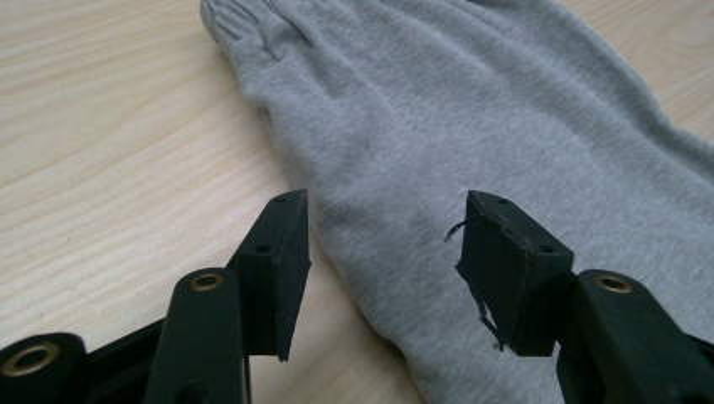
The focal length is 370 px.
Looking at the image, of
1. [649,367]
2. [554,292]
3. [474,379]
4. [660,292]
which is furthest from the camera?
[660,292]

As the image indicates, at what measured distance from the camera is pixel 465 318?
0.383ft

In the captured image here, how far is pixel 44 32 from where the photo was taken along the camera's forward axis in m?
0.187

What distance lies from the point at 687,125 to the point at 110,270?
308 mm

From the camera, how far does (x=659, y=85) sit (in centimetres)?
23.2

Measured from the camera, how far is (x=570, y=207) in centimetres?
17.0

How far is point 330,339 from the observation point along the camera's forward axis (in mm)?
133

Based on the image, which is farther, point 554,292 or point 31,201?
point 31,201

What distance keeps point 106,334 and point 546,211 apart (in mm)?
182

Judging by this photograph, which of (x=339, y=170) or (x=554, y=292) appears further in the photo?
(x=339, y=170)

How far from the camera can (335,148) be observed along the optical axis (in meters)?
0.144

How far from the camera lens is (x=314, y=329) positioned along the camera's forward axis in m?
0.134

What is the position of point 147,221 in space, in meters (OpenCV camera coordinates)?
(-0.084, 0.008, 0.146)

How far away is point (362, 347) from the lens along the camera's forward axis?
0.133 metres

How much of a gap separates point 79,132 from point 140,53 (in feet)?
0.180

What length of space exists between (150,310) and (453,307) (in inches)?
4.18

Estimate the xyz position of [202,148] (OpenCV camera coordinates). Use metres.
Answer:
(-0.070, -0.024, 0.165)

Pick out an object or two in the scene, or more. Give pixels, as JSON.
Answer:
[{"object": "fabric", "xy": [472, 108]}]
